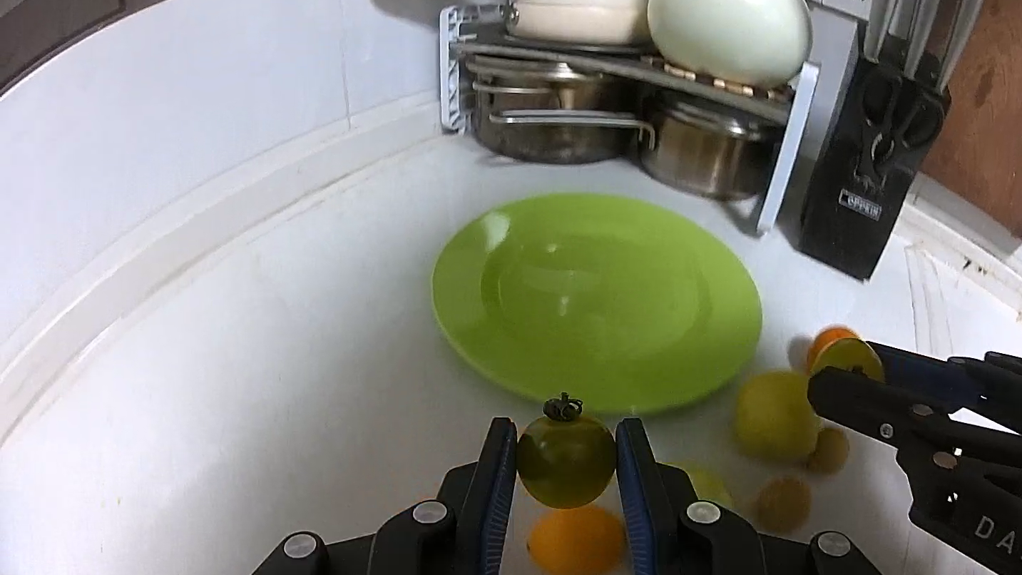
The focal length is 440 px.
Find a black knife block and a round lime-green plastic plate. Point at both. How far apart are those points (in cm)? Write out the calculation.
Black knife block: at (849, 212), depth ~ 32.6 cm
Round lime-green plastic plate: at (607, 299), depth ~ 29.4 cm
Gap in the image plane ~ 24.0 cm
Depth gap = 32.6 - 29.4 = 3.2 cm
Straight-line distance = sqrt(gap in the image plane**2 + depth gap**2) = sqrt(24.0**2 + 3.2**2) = 24.2 cm
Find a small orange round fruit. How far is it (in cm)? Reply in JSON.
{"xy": [576, 544], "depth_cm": 15.3}
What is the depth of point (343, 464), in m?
0.196
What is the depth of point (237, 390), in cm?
21.7
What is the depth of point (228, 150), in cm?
30.1
